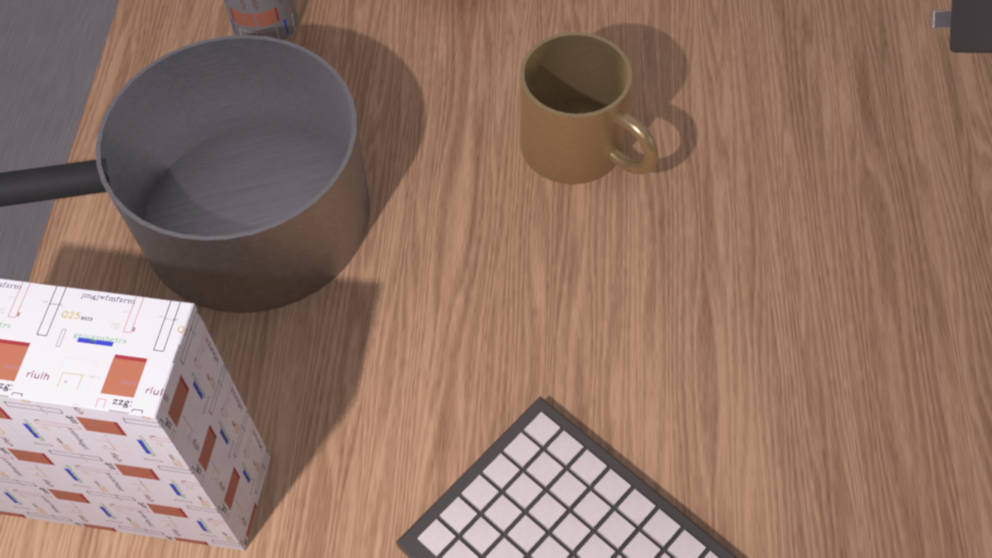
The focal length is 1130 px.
**How much distance lies between point x=208, y=160 and the pot at x=228, y=172, point to point in centimeters?**
2.0 centimeters or so.

**If you measured straight from the mug at x=579, y=88 to point x=551, y=518 with a ruler, what would you get in centimeters?**
That's roughly 33.5 centimeters.

**Let me know the depth of the pot at x=228, y=172. (in centimeters)**
About 83.4 centimeters from the camera.

**What distance separates point x=208, y=160 from the camera in centimeters?**
Close to 84.0 centimeters.

**What depth would a depth sensor at the camera report for the mug at x=579, y=88 in centimeters?**
About 84.8 centimeters.

**Compared with point x=551, y=518, is point x=201, y=174 farther from the camera?**
Yes

